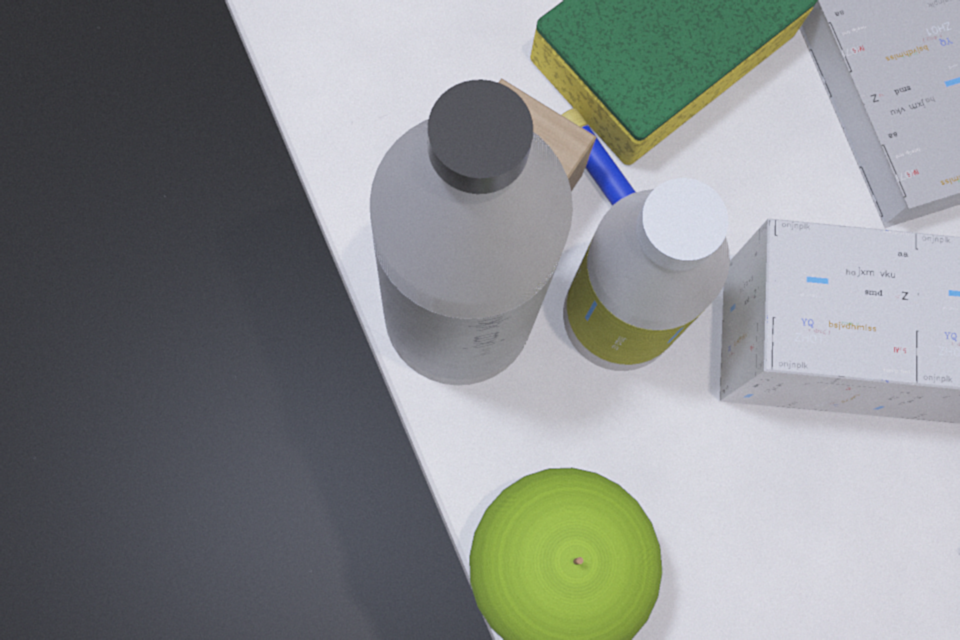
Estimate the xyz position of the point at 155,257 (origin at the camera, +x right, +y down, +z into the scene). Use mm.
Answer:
(-397, -76, 1409)

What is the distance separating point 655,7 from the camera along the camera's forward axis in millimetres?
531

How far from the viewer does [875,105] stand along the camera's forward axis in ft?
1.75

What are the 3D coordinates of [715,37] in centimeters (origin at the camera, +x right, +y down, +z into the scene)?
(10.8, -13.0, 52.9)

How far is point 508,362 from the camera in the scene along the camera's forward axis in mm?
511

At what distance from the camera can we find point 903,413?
0.52m

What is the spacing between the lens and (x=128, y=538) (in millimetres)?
1328

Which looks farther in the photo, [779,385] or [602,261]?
[779,385]

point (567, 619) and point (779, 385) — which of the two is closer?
point (567, 619)

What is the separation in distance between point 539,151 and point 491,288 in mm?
47

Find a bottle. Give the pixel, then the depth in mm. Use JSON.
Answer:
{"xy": [648, 274], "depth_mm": 418}

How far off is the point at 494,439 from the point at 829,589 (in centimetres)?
16.2

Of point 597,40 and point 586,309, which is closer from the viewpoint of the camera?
point 586,309

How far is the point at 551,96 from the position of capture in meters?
0.56

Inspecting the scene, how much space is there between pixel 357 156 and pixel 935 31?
0.28 meters

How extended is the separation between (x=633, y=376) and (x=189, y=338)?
3.137 feet

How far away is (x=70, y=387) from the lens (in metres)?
1.37

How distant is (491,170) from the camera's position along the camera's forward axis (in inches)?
12.66
